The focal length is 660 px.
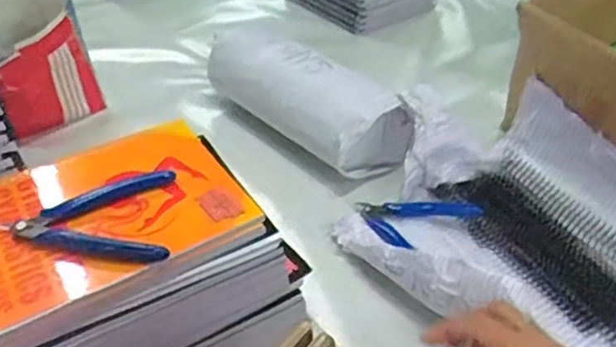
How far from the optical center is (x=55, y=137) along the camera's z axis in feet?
2.445

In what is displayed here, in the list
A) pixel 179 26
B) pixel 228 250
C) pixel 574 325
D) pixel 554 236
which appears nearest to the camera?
pixel 228 250

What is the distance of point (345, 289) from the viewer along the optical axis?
589 mm

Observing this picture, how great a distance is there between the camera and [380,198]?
649mm

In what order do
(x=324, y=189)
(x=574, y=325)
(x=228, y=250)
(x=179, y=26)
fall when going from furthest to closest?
1. (x=179, y=26)
2. (x=324, y=189)
3. (x=574, y=325)
4. (x=228, y=250)

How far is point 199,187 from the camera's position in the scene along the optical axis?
487 mm

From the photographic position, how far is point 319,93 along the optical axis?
670mm

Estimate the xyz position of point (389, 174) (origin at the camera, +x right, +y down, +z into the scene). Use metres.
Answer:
(0.085, 0.001, 0.686)

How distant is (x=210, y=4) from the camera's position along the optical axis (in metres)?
1.109

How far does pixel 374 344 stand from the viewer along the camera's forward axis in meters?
0.550

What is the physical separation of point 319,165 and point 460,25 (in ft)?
1.428

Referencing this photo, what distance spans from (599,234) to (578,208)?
0.111 feet

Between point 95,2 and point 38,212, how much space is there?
0.635 metres

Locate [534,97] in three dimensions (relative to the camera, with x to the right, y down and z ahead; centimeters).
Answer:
(23.2, -7.8, 67.4)

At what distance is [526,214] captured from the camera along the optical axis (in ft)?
2.072

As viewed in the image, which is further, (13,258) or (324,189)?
(324,189)

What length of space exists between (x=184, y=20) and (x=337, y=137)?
1.813 feet

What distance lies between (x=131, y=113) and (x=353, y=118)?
0.331m

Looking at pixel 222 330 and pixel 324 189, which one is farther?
pixel 324 189

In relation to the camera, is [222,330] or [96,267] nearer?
[96,267]

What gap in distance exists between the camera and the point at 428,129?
623 millimetres

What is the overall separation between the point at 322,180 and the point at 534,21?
25.9cm

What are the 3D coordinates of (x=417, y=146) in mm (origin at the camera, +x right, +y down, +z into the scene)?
(104, -26, 628)
